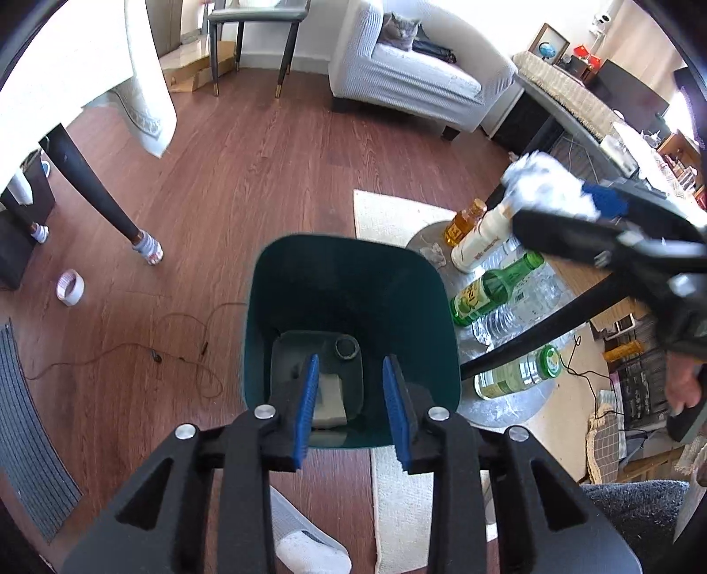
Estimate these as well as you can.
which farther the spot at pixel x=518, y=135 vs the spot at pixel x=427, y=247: spot at pixel x=518, y=135
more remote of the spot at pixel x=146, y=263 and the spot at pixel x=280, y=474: spot at pixel x=146, y=263
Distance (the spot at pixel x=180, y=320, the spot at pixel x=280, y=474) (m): 0.361
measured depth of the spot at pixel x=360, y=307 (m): 0.453
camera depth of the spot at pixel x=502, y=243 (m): 0.454
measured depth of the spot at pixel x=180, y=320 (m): 0.478
